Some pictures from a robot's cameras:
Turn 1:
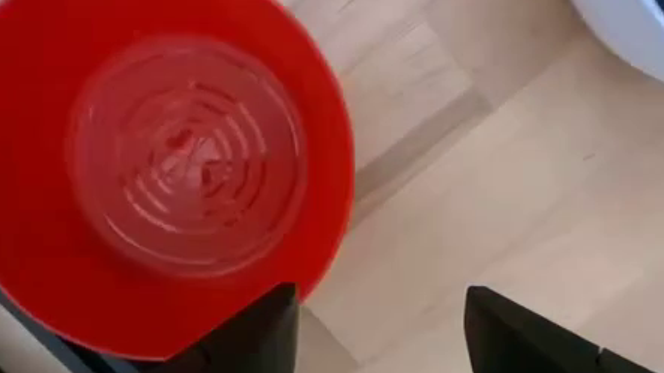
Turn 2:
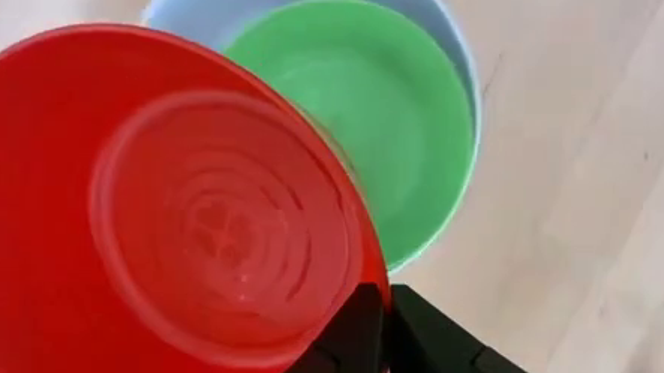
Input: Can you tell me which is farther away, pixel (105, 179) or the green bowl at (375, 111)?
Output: The green bowl at (375, 111)
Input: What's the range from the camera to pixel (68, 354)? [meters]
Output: ~0.134 m
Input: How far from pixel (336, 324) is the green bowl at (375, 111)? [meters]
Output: ~0.178 m
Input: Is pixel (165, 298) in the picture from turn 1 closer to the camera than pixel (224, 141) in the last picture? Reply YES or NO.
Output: NO
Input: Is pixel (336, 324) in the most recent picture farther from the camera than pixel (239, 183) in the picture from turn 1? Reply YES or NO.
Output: NO
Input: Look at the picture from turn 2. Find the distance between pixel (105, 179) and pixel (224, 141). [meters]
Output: ~0.038 m
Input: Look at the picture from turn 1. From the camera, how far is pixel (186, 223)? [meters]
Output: ~0.181 m
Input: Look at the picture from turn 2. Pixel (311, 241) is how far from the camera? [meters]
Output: ~0.136 m
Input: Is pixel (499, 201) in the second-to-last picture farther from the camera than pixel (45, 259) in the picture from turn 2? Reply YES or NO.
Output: YES
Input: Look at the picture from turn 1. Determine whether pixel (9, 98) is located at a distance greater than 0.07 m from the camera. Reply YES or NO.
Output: YES
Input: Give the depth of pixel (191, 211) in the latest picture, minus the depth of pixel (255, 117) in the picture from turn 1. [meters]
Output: -0.036 m
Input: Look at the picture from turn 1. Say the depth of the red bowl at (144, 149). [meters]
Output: ~0.178 m
